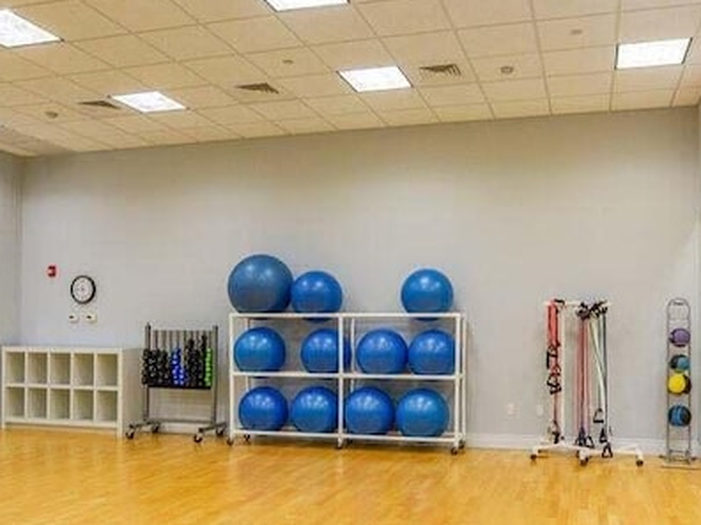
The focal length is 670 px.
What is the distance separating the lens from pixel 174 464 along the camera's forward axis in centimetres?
651

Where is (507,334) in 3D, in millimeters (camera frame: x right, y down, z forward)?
(1700, 787, 7090)

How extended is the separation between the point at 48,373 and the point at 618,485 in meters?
6.86

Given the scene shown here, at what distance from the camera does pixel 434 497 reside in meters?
5.05

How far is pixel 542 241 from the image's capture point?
7096 mm

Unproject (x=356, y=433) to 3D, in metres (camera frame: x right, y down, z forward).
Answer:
(0.07, 1.80, 6.92)

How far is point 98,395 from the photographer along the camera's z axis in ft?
27.9

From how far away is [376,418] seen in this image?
6.78 meters

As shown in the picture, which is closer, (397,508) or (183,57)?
(397,508)

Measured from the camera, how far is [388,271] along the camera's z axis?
7.62m

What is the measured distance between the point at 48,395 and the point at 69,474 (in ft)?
9.33

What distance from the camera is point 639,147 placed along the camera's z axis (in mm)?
6853

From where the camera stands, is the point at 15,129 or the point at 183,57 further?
the point at 15,129

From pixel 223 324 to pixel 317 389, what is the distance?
5.59ft

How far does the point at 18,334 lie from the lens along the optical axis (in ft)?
30.7

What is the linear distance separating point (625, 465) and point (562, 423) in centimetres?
85

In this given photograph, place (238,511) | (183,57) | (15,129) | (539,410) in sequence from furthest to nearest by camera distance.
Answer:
(15,129)
(539,410)
(183,57)
(238,511)

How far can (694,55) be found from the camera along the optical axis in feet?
17.9

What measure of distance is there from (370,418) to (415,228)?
219cm

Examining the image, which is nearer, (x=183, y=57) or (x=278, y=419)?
(x=183, y=57)

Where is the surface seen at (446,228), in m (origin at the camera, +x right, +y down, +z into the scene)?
(1.09, -0.37, 7.44)

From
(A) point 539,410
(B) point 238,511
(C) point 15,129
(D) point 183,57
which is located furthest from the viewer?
(C) point 15,129

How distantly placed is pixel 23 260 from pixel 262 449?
4.61 metres
